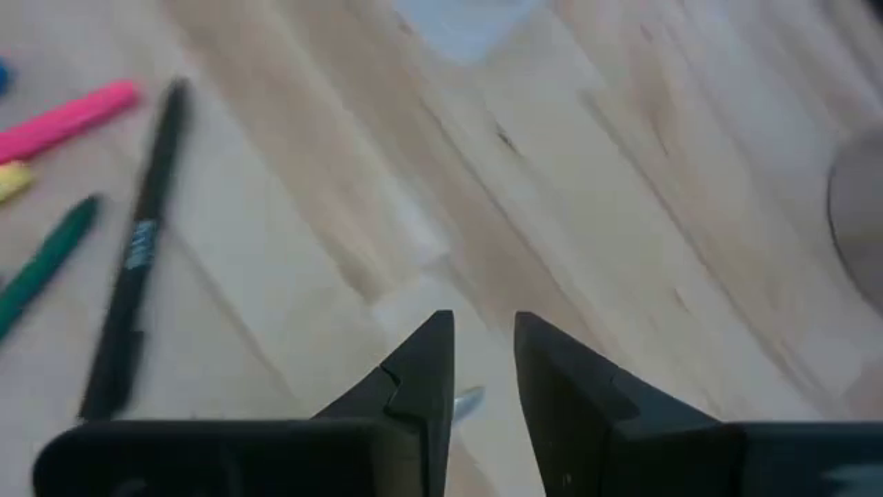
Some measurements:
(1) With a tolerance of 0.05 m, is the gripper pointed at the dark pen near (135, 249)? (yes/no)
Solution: no
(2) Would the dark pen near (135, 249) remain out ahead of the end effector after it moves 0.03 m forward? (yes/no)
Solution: yes
